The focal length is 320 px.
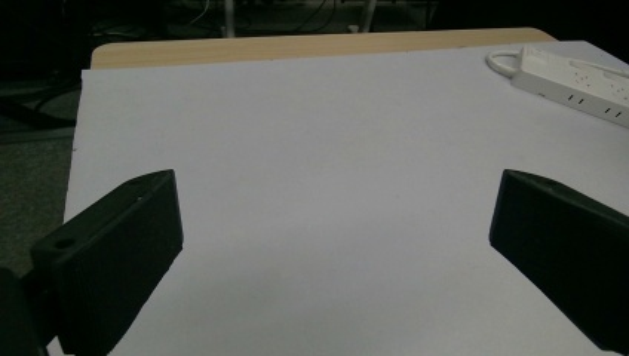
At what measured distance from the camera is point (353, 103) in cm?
35.7

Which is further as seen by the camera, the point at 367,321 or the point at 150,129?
the point at 150,129

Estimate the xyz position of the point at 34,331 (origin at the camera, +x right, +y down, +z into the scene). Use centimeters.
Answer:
(-4.1, 2.3, 4.7)

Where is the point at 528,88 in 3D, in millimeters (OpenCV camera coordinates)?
(290, -120, 427)

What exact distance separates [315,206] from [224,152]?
9.5 centimetres

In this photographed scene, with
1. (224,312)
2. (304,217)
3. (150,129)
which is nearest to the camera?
(224,312)

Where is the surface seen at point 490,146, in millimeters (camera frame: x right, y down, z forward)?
(189, -33, 341)

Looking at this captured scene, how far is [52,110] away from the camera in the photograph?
45.62 inches

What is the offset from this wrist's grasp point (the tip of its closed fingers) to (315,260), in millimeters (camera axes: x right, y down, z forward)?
(-9, 52, 114)

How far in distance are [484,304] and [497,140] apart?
201mm

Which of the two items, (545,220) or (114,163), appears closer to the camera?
(545,220)

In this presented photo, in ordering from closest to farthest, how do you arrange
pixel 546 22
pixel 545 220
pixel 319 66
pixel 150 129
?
pixel 545 220 → pixel 150 129 → pixel 319 66 → pixel 546 22

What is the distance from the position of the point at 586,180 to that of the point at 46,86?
1618 mm

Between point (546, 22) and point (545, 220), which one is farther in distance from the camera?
point (546, 22)

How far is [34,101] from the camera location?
1.134 metres

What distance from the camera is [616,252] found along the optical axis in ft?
0.200

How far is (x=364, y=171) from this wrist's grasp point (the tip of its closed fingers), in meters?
0.182

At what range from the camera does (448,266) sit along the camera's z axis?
0.239m

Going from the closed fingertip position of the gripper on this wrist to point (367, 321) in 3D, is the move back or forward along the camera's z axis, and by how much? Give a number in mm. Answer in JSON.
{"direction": "forward", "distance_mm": 92}

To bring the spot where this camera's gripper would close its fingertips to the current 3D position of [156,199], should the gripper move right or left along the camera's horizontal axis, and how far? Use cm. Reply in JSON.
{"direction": "left", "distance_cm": 4.7}

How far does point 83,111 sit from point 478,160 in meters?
0.379

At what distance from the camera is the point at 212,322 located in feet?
0.627

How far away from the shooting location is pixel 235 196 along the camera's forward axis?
253 millimetres

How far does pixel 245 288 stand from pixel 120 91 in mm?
240

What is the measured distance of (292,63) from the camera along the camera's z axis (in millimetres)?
396

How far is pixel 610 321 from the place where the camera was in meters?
0.063

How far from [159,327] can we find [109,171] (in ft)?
0.438
